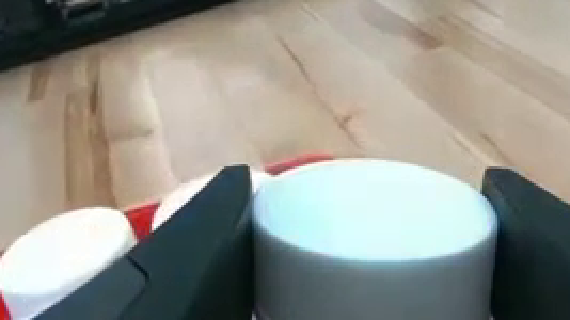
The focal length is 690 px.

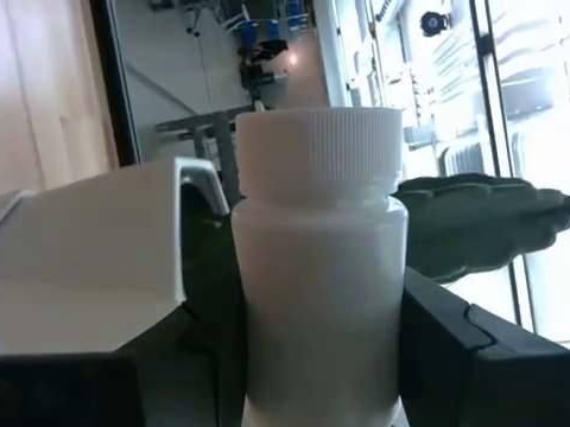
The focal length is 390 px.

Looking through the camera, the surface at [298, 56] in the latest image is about 4429 millimetres away.
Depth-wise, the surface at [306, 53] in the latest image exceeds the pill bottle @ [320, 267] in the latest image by 4336 millimetres.
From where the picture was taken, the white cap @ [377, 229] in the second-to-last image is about 90 millimetres away.
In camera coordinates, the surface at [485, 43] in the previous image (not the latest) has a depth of 401 millimetres.
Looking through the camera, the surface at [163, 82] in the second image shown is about 3245 millimetres away.
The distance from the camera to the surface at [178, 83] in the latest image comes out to 3687 millimetres.
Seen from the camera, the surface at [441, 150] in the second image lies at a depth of 3825 millimetres.
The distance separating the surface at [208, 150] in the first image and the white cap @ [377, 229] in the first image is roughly 292 millimetres.
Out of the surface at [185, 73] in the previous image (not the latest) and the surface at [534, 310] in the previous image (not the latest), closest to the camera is the surface at [534, 310] in the previous image (not the latest).
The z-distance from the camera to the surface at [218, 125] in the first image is 398 millimetres.
